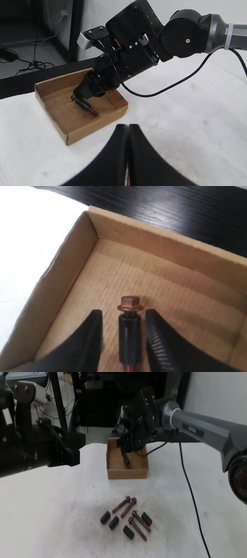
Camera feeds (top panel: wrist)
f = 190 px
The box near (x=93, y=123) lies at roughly 15.2 in from the camera.
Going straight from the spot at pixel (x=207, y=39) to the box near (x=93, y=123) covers 10.1 in.
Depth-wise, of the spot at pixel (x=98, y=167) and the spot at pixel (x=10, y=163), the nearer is the spot at pixel (x=98, y=167).
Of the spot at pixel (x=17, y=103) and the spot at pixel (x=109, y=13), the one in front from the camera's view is the spot at pixel (x=17, y=103).
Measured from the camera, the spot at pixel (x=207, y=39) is 11.3 in away.
